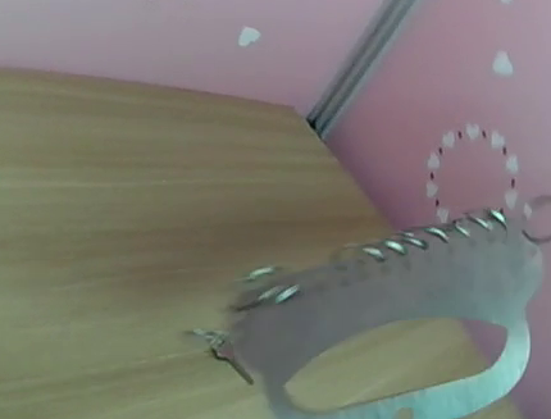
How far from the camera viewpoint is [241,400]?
43.3 cm

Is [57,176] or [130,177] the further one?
[130,177]

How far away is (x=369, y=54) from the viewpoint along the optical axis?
3.082 feet

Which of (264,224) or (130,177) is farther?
(264,224)

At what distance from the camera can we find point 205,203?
609 millimetres

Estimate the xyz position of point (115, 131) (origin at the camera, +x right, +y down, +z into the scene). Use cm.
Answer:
(-18.6, -9.3, 61.4)

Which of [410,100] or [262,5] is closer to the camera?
[262,5]

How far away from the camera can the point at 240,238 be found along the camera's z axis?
0.594 meters

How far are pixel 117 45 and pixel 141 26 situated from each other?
42 mm

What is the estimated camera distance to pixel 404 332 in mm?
641

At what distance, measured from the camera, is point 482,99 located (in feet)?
2.668

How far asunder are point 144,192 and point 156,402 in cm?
24.5

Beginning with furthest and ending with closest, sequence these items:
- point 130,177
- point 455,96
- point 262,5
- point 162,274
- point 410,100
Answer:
point 410,100
point 455,96
point 262,5
point 130,177
point 162,274

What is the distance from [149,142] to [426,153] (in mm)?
479

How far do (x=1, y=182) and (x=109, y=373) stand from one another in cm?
21.1

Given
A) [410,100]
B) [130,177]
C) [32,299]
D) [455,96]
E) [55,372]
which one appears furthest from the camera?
[410,100]

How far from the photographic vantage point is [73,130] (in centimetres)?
57.3

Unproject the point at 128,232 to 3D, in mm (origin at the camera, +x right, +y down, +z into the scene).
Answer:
(-140, 22, 506)

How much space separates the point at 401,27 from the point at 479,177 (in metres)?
0.303

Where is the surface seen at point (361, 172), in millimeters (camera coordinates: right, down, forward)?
(158, -67, 973)

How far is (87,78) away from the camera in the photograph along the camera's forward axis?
66.6cm

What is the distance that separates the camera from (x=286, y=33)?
837 mm

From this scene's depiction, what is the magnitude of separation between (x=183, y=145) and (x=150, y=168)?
0.086m
